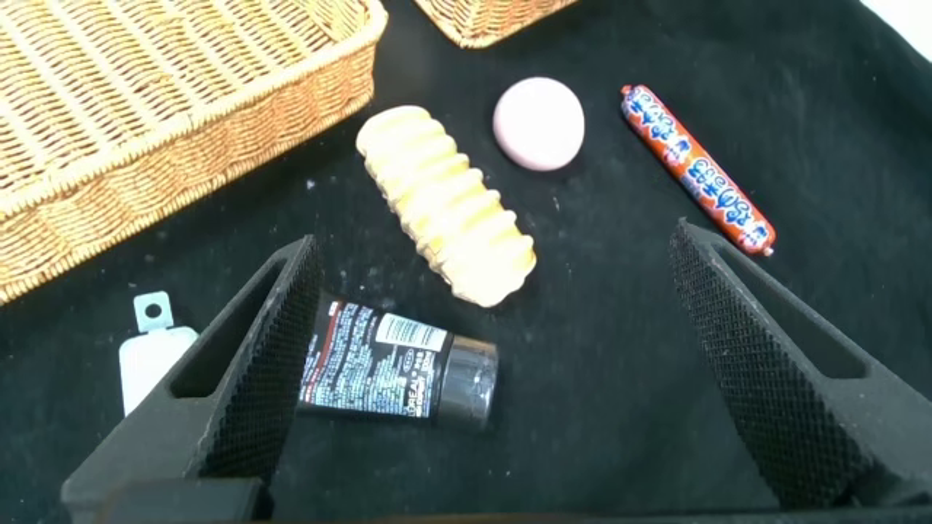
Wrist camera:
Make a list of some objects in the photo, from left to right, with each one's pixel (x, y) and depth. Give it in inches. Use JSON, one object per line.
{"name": "wicker basket", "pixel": [115, 117], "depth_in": 11.2}
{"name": "white plastic tag", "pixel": [144, 358], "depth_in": 9.3}
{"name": "cream ridged bread", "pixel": [460, 226], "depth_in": 11.2}
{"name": "pink round ball", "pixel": [539, 121], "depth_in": 13.1}
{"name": "orange sausage stick", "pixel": [715, 192], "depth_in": 14.6}

